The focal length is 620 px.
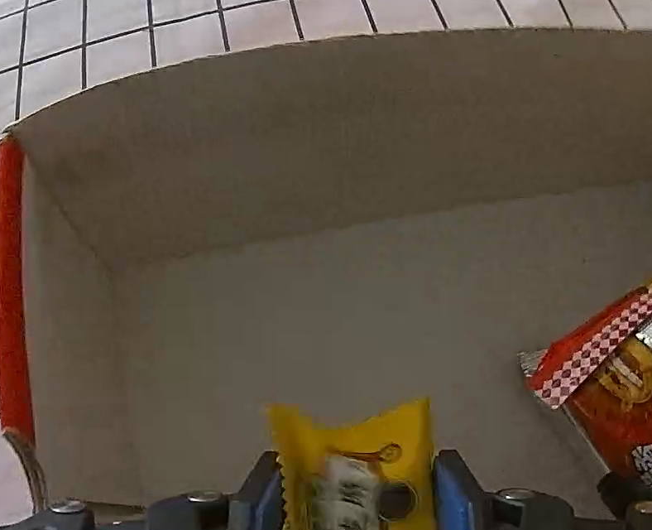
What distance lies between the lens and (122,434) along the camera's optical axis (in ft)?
0.707

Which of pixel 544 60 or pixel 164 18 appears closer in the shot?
pixel 544 60

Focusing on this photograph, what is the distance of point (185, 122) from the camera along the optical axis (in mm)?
183

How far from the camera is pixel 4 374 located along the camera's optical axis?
0.133 m

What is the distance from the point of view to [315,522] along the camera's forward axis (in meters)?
0.135

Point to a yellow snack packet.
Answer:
[357,497]

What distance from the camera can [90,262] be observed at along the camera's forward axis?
220 mm

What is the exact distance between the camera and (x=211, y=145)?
196 millimetres

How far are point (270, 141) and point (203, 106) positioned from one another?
0.029m

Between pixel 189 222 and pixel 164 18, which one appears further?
pixel 164 18

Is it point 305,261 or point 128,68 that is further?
point 128,68

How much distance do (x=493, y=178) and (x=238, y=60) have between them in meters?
0.123

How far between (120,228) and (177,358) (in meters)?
0.056

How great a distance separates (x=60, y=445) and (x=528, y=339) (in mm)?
182

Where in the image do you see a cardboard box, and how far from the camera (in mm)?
(366, 132), 206 mm

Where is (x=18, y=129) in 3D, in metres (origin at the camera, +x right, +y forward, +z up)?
(-0.089, 0.161, 0.040)

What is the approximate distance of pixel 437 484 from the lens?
130 millimetres

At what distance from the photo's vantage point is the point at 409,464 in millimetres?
138

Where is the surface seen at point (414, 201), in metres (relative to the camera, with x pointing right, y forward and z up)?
(0.036, 0.251, 0.026)
